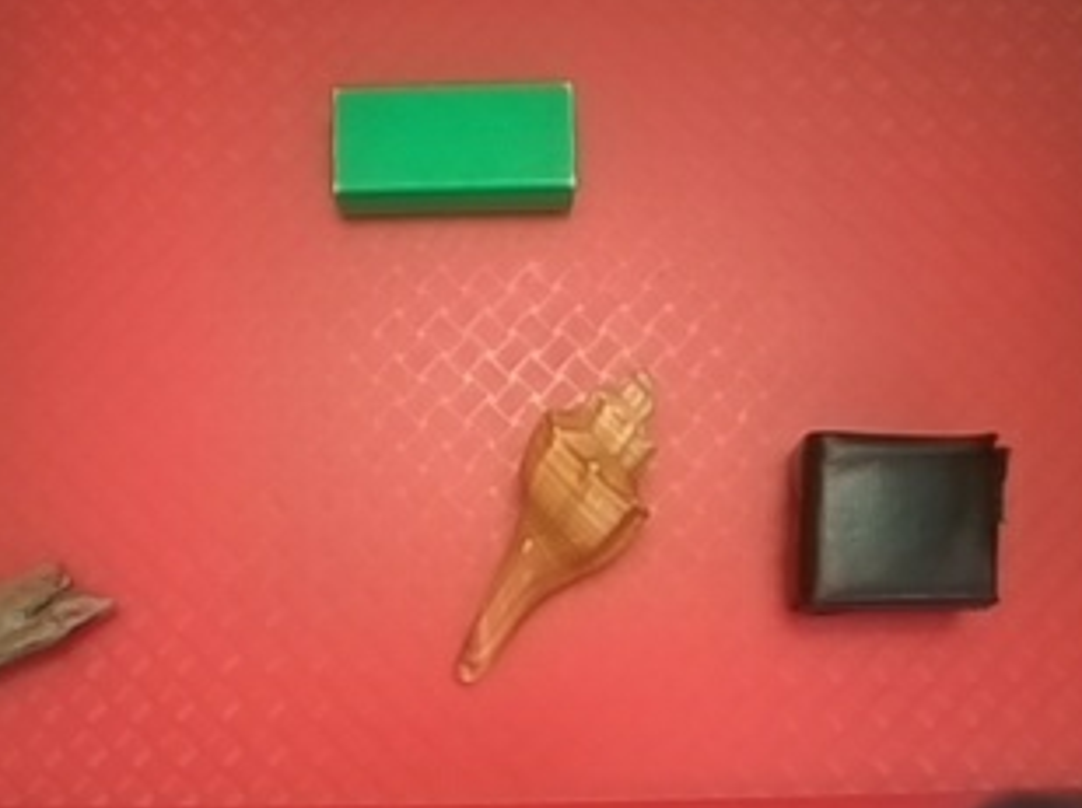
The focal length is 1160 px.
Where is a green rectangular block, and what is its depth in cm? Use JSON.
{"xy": [449, 148], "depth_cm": 28.9}
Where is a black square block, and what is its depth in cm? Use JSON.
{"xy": [901, 515], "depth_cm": 28.1}
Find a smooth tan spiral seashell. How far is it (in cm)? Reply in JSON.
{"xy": [565, 522], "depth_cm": 27.0}
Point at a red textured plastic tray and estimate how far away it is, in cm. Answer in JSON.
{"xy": [996, 127], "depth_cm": 30.2}
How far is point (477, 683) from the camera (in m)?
0.291
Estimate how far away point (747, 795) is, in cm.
28.9
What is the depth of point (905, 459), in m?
0.282
